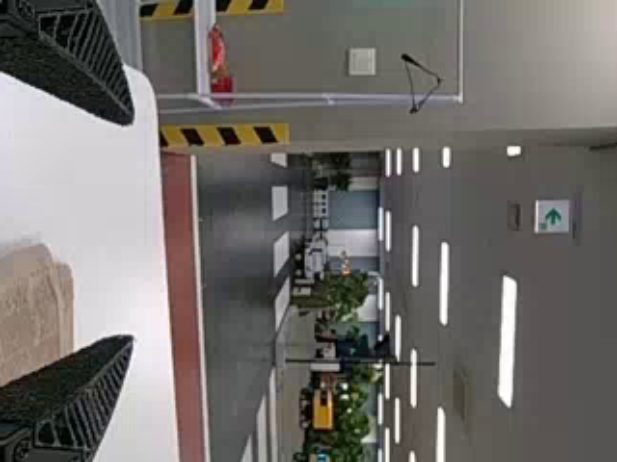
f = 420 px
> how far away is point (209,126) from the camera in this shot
2.10 m
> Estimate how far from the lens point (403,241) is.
8.93 m
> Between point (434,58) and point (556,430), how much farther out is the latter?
1.25 m
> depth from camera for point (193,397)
3.08 m
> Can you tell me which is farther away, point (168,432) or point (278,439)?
point (278,439)
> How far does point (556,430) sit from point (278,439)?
4.52 m
